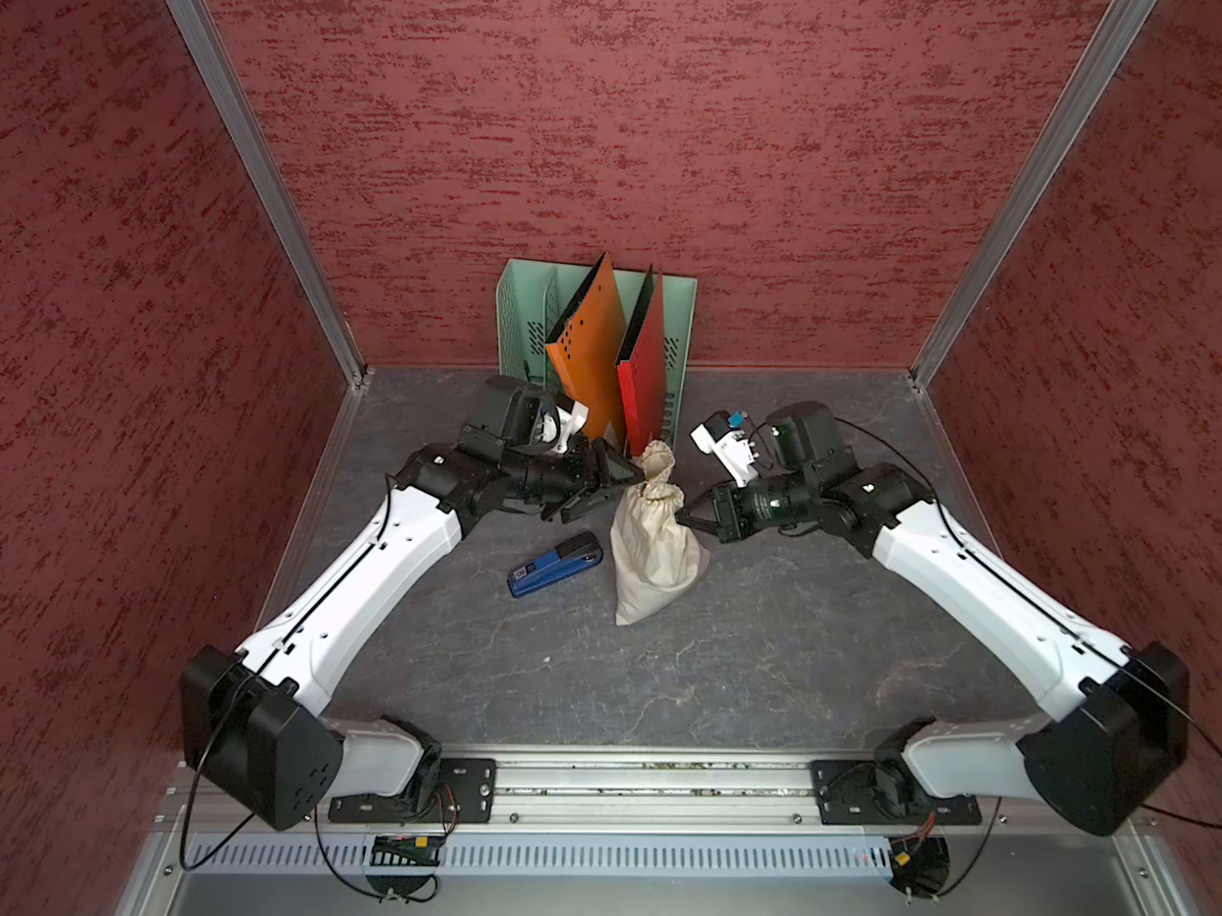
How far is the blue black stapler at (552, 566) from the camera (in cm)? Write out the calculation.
Endpoints: (507, 588), (597, 544)
True size ≈ 15.4 cm
Size in the image = sqrt((597 - 507)^2 + (588 - 544)^2) = 100 px
Focal length ≈ 590 px
Depth = focal length * true size / size in the image = 590 * 15.4 / 100 = 90.9 cm
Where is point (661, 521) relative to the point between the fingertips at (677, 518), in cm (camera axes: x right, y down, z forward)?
-2.0, 0.1, -1.0
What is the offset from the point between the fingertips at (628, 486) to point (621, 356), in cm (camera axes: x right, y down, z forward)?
-0.8, -17.1, 9.1
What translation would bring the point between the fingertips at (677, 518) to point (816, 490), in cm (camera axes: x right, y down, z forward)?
12.2, -5.2, -15.4
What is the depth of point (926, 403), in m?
1.26
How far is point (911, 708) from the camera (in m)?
0.83
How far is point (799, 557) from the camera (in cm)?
97.4
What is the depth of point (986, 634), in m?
0.48
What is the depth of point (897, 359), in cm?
126.3
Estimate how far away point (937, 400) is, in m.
1.24
